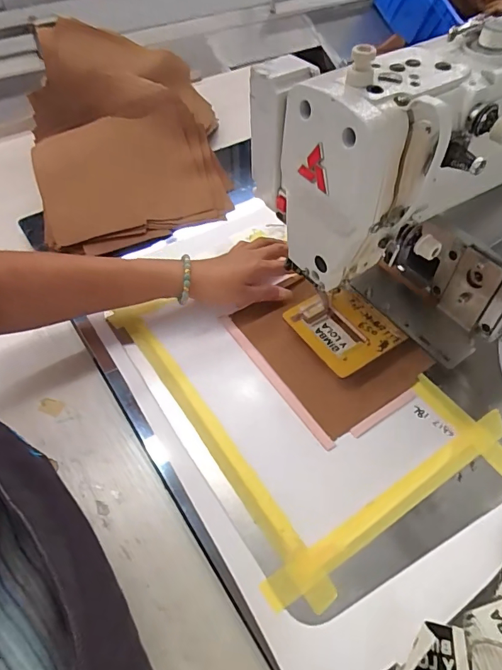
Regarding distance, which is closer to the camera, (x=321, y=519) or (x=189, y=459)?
(x=321, y=519)

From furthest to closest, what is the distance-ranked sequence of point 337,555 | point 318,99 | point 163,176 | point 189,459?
point 163,176, point 189,459, point 337,555, point 318,99

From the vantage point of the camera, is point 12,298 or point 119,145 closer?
point 12,298

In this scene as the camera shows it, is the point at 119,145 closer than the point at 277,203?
No

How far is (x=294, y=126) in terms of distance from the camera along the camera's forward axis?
0.36 m

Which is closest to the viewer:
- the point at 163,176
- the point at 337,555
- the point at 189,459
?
the point at 337,555

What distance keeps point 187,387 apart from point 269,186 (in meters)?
0.22

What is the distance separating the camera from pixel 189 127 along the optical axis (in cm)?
67.6

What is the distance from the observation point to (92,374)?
0.50 meters

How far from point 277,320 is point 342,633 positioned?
0.984ft

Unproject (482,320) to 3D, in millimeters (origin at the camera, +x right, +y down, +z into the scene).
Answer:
(237, -15, 451)

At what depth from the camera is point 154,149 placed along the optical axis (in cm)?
65.7

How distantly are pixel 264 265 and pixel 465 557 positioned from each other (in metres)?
0.35

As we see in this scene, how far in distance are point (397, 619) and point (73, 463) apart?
316 millimetres

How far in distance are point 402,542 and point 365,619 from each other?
0.07 metres

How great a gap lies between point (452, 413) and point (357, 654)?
23.3 cm

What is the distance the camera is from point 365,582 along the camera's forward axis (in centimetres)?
35.0

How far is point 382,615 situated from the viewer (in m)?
0.34

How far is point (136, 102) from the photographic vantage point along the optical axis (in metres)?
0.69

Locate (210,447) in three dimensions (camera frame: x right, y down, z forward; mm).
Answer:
(-39, 107, 421)

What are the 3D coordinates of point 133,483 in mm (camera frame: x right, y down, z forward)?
(-113, 143, 424)

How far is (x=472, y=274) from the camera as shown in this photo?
0.43m

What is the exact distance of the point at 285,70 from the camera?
14.36 inches
